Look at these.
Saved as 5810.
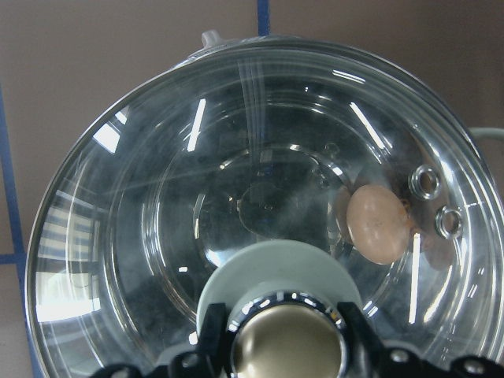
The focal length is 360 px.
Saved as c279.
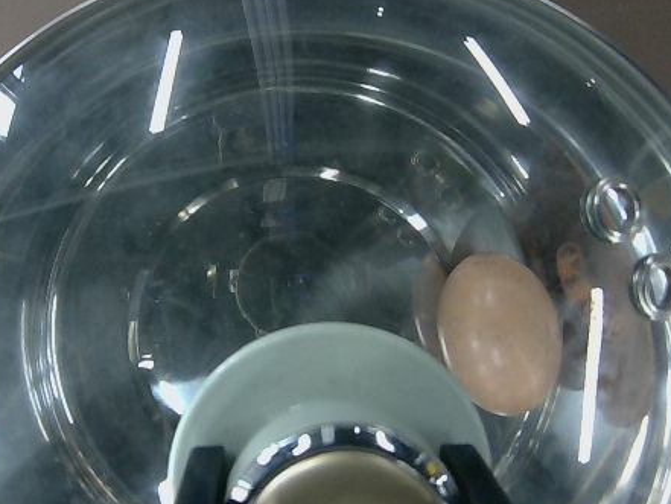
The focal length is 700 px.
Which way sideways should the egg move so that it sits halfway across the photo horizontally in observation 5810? left
